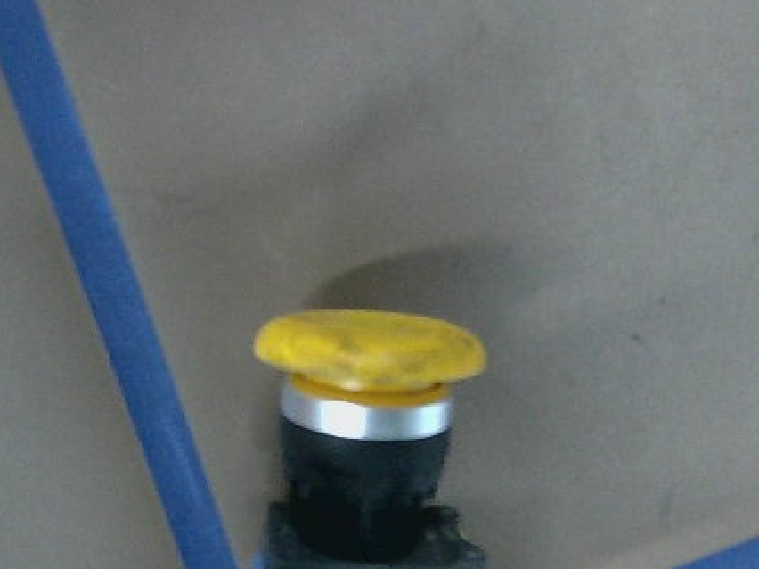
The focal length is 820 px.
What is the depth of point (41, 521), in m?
0.160
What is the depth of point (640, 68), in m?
0.162
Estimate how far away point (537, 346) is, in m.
0.168
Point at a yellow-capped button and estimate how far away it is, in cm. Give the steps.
Pixel: (348, 350)
Endpoints: (255, 345), (484, 358)
Size in the image = √((484 − 255)² + (358 − 345)²) = 229 px
Actual size ≈ 4.0 cm
Distance = focal length × actual size ÷ size in the image = 820 × 4.0 ÷ 229 = 14.3 cm
